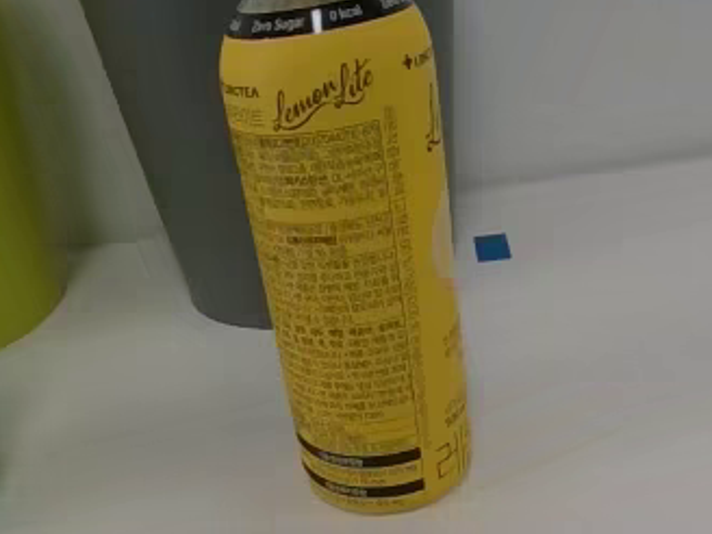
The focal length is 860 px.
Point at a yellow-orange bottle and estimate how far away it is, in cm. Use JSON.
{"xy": [331, 94], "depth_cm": 22.5}
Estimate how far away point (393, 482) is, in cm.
29.2
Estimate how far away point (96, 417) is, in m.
0.395
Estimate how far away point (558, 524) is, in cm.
28.4
